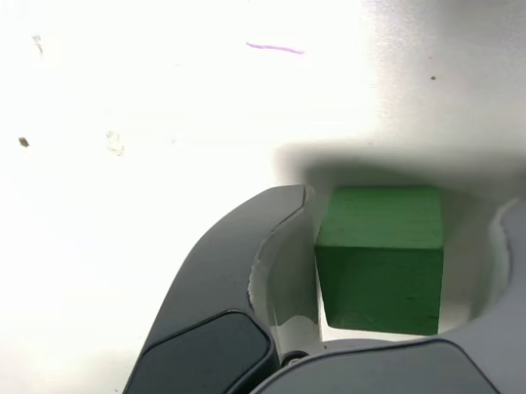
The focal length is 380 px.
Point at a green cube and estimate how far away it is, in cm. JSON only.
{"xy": [378, 248], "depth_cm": 11.6}
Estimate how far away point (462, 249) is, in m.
0.159
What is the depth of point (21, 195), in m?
0.200
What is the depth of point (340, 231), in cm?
12.6
